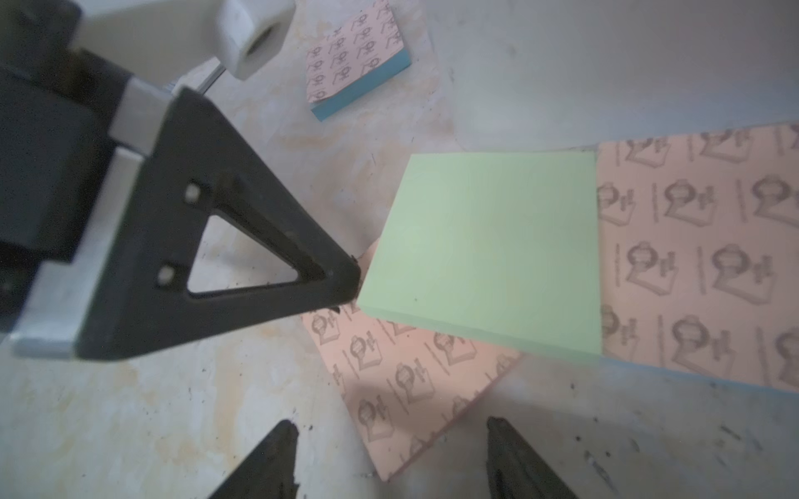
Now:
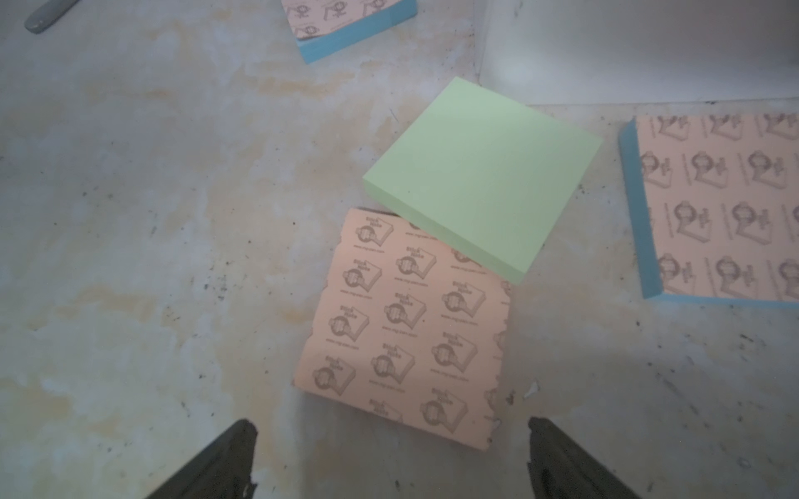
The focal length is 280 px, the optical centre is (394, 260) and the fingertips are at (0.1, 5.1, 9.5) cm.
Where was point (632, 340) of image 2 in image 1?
[561, 405]
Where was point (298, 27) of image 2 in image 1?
[312, 94]
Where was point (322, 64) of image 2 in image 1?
[331, 119]
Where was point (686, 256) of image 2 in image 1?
[631, 311]
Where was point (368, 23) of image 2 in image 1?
[366, 80]
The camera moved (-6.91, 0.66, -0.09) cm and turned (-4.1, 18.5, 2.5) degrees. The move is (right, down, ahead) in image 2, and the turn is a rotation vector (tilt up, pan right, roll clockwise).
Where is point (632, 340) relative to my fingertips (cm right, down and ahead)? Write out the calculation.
In image 1: (561, 405)
Lens distortion: small
With the camera's turn undone = (561, 405) rotated by (4.1, -18.5, -2.5) degrees = (457, 360)
Shift in x = 457 - 632 = -175 px
Pixels from centre = 457 - 394 = 63 px
Depth = (focal length * move right - pixels from centre * move ahead) / shift = (280 * (-6.91) - 63 * (-0.09)) / (-175) = (-1934.8 - (-5.67)) / (-175) = -1929.13 / (-175) = 11.0 cm
Right of the camera: about 9.4 cm
Down from the camera: about 2.9 cm
Offset = (right, down, depth) - fingertips = (9.4, 2.9, 11.0) - (0.1, 5.1, 9.5) = (9.3, -2.2, 1.5) cm
If I closed now, would that point be between the fingertips? no
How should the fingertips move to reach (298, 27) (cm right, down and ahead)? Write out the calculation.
In image 1: (312, 94)
Lens distortion: small
With the camera's turn undone = (312, 94) rotated by (4.1, -18.5, -2.5) degrees = (181, 39)
Shift in x = 181 - 298 = -117 px
Pixels from centre = 181 - 394 = -213 px
Depth = (focal length * move right - pixels from centre * move ahead) / shift = (280 * (-6.91) - (-213) * (-0.09)) / (-117) = (-1934.8 - 19.17) / (-117) = -1953.97 / (-117) = 16.7 cm
Right of the camera: about -5.7 cm
Down from the camera: about -13.0 cm
Offset = (right, down, depth) - fingertips = (-5.7, -13.0, 16.7) - (0.1, 5.1, 9.5) = (-5.8, -18.1, 7.2) cm
If I closed now, would that point be between the fingertips? no
